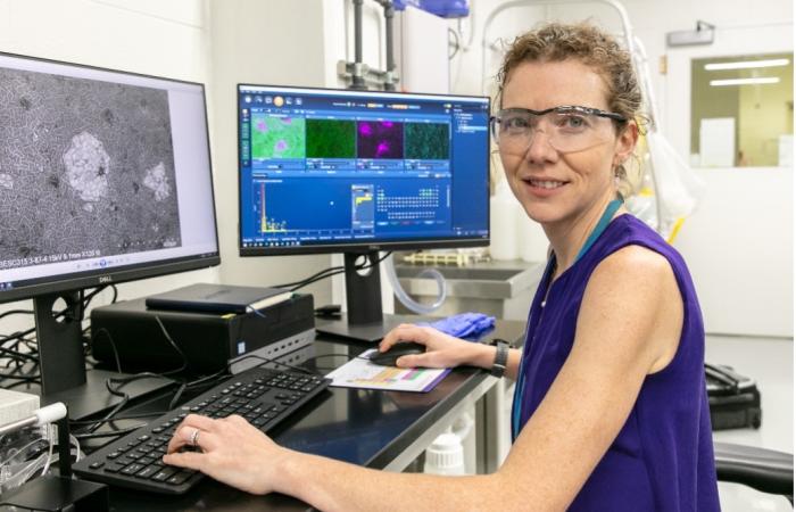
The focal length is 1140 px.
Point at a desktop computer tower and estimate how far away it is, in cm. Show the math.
Position in the image: (198, 337)
Endpoints: (91, 341), (314, 330)
Apparent size = √((314 - 91)² + (341 - 330)²) = 223 px
Actual size ≈ 37.2 cm
Depth = focal length · actual size / apparent size = 1140 · 37.2 / 223 = 190.2 cm
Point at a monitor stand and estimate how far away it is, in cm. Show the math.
Position in the image: (73, 362)
Endpoints: (33, 299), (110, 409)
Apparent size = √((110 - 33)² + (409 - 299)²) = 134 px
Actual size ≈ 20.8 cm
Depth = focal length · actual size / apparent size = 1140 · 20.8 / 134 = 177.0 cm
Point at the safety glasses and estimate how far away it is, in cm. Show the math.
Position in the image: (553, 126)
Endpoints: (491, 130), (627, 120)
Apparent size = √((627 - 491)² + (130 - 120)²) = 136 px
Actual size ≈ 18.7 cm
Depth = focal length · actual size / apparent size = 1140 · 18.7 / 136 = 156.8 cm
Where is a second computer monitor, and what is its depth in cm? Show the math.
Position in the image: (361, 175)
Endpoints: (240, 173), (488, 180)
Apparent size = √((488 - 240)² + (180 - 173)²) = 248 px
Actual size ≈ 47.0 cm
Depth = focal length · actual size / apparent size = 1140 · 47.0 / 248 = 216.0 cm
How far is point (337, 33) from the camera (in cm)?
244.7
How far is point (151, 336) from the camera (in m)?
1.891
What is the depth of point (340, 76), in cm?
246.5
